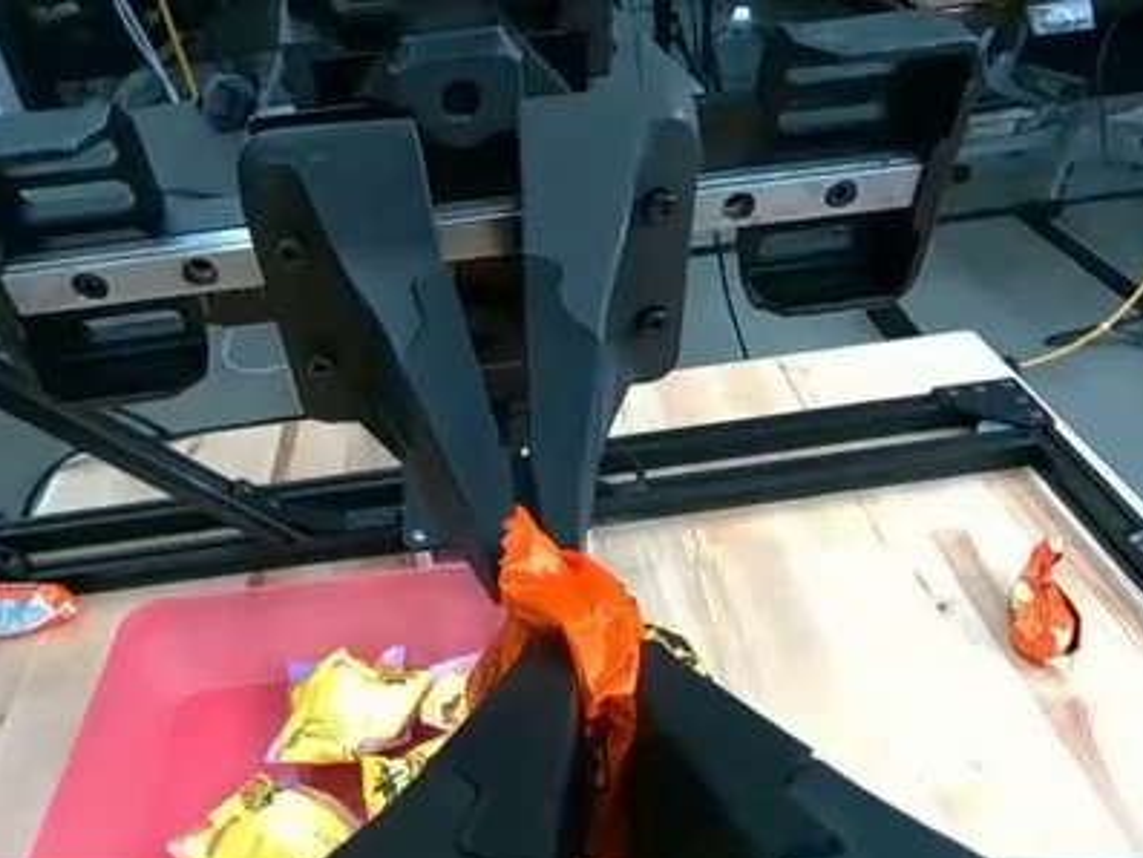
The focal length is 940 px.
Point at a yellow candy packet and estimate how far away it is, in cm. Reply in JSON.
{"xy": [355, 701], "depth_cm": 48.0}
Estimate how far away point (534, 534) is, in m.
0.12
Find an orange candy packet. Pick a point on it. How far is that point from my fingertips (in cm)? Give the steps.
Where the fingertips would meet: at (607, 677), depth ≈ 10.9 cm
Orange candy packet: at (1046, 617), depth ≈ 50.2 cm
Forward = object depth − fingertip depth = 50.2 − 10.9 = 39.3 cm
Right of the fingertips ≈ 27.5 cm
Down from the fingertips ≈ 3.5 cm
Straight-line distance = √(forward² + right² + down²) = √(39.3² + 27.5² + 3.5²) = 48.1 cm
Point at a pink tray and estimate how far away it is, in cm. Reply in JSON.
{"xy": [188, 706], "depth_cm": 53.7}
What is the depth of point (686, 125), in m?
0.15
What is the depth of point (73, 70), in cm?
314.7
